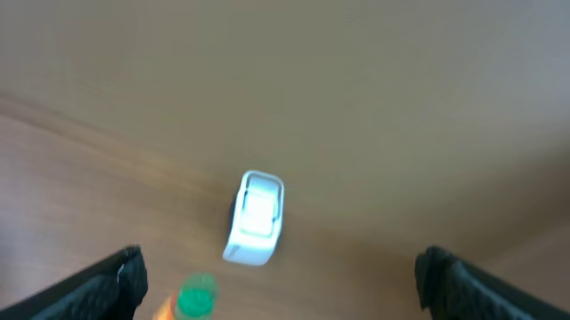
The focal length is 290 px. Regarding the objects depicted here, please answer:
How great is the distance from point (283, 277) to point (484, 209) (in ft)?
1.651

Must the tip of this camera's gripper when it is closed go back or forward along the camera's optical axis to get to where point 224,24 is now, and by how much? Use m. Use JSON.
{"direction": "forward", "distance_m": 0.335}

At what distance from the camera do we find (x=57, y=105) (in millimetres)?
522

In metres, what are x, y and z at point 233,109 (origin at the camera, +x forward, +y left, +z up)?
(0.524, 0.094, 0.092)

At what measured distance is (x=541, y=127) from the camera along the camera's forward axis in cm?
52.6

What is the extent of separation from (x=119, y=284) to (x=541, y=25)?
582 millimetres

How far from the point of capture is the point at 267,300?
1.632ft

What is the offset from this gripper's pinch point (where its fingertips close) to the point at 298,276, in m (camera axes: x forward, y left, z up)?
(0.467, -0.026, -0.191)

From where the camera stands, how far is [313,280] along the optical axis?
1.877ft

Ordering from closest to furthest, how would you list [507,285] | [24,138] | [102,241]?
[507,285], [102,241], [24,138]

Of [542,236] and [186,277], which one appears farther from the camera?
[542,236]

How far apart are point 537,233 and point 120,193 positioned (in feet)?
3.024

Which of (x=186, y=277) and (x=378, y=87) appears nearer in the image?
(x=186, y=277)

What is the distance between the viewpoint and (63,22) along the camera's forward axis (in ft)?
1.411

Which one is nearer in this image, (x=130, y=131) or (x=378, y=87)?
(x=378, y=87)

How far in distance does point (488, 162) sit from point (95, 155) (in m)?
0.772

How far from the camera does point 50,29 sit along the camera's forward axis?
437 millimetres

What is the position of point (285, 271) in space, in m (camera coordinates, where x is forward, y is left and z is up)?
(0.555, 0.001, -0.214)

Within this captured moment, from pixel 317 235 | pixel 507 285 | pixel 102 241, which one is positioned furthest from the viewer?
pixel 317 235

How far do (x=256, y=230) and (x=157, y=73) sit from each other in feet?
1.041

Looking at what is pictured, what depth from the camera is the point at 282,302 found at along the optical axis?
506 millimetres

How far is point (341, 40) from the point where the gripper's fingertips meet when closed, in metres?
0.418

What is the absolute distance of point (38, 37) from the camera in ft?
1.457

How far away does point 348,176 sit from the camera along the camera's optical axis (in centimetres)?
62.2

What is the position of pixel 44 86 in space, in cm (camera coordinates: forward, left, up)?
(49.8, 42.0, 12.9)

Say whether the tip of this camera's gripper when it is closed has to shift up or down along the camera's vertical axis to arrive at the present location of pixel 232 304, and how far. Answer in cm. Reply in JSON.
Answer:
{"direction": "down", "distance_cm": 19.8}

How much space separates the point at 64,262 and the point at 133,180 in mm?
179
